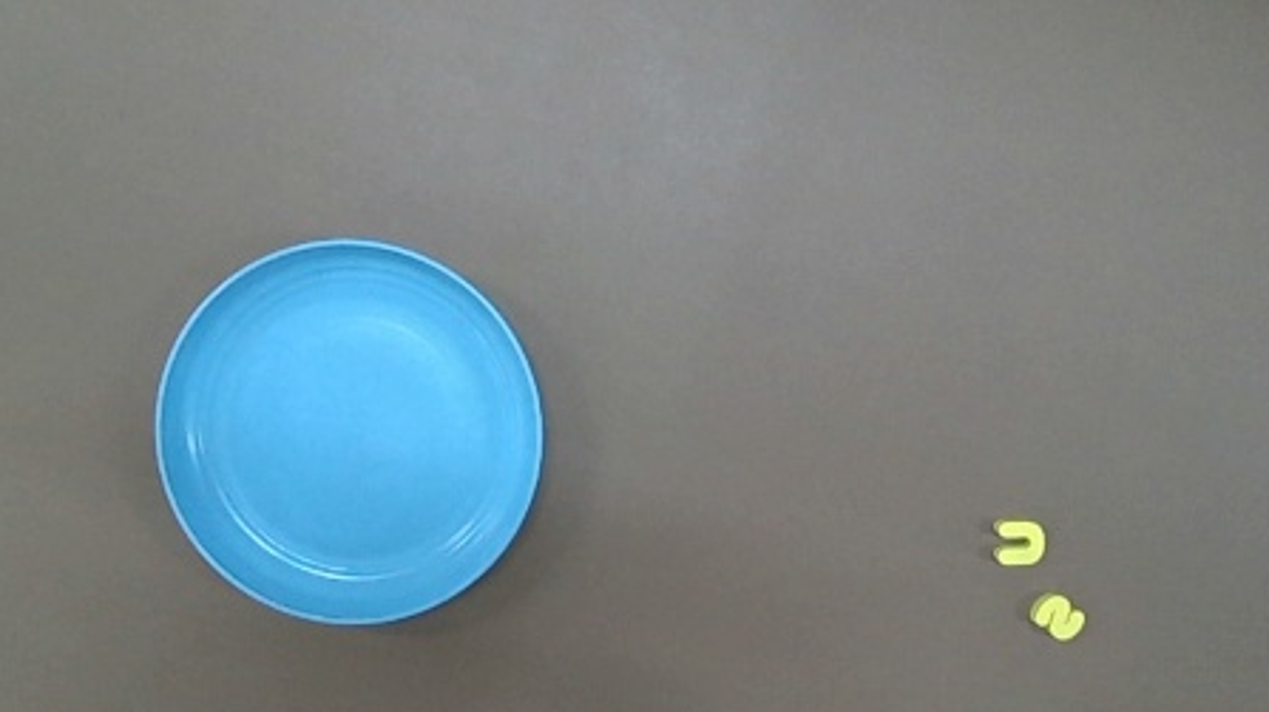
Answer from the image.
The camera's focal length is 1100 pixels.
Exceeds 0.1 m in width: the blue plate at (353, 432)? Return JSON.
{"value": true}

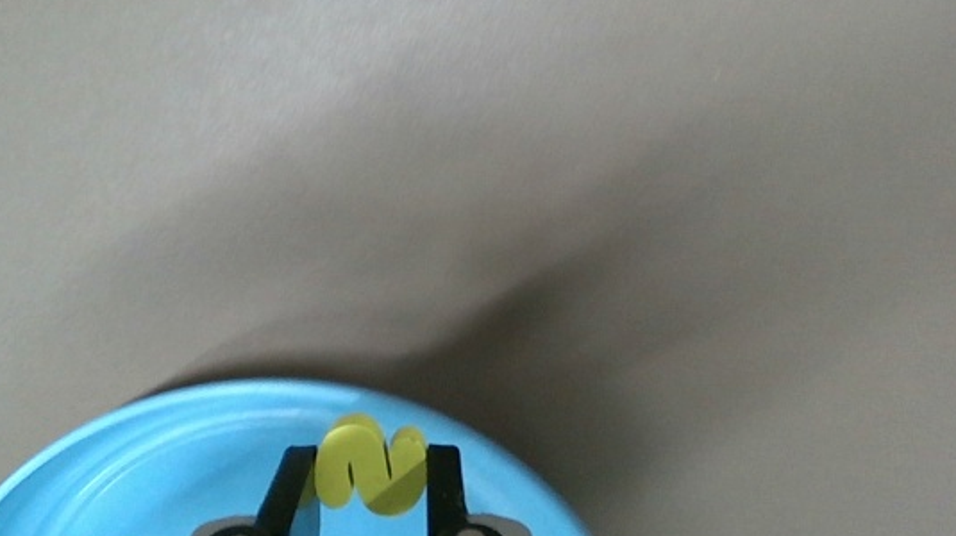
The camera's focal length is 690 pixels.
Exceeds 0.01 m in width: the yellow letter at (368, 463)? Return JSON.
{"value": true}

